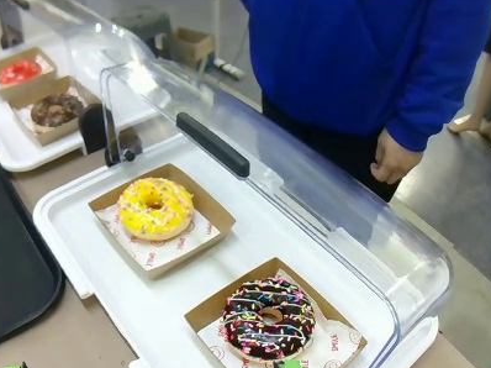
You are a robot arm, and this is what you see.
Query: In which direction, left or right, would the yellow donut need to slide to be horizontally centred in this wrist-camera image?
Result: right
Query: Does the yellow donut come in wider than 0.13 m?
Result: Nope
